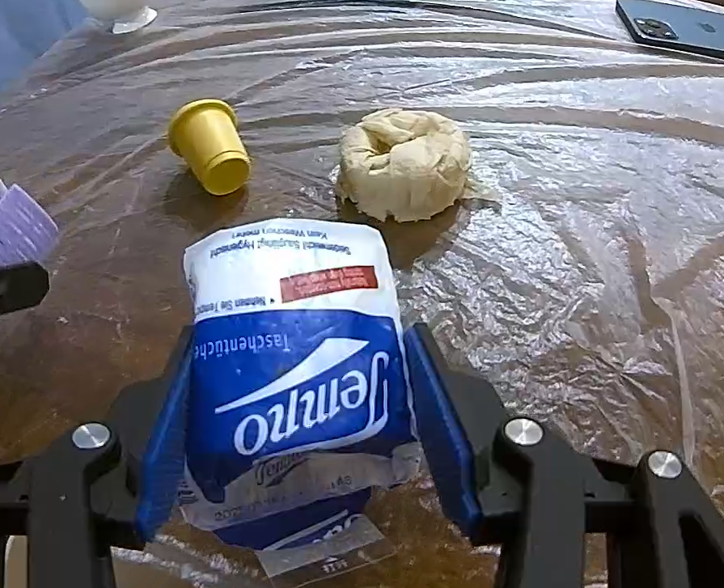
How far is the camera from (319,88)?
0.267 meters

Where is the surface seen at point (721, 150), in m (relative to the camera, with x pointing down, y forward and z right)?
(-0.066, 0.206, 0.194)

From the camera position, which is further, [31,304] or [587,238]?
[587,238]

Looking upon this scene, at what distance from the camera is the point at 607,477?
0.077 meters

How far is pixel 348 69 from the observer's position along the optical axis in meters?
0.275

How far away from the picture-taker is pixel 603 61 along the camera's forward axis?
0.841ft

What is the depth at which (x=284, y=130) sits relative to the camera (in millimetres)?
249

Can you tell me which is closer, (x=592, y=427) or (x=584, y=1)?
(x=592, y=427)

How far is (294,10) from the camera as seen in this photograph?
0.334 m

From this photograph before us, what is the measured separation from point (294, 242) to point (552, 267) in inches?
4.43

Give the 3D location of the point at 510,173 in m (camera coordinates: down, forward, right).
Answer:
(-0.052, 0.214, 0.068)

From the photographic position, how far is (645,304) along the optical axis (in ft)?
0.557

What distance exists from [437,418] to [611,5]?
1.192 ft

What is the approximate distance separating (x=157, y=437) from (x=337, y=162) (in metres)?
0.178

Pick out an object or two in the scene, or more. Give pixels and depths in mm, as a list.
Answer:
- dark phone [699,32]: 263 mm
- blue-and-white tissue pack [298,348]: 103 mm

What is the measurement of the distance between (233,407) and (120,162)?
215 mm

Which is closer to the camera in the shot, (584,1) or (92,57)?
(584,1)

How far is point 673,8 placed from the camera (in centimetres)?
28.3
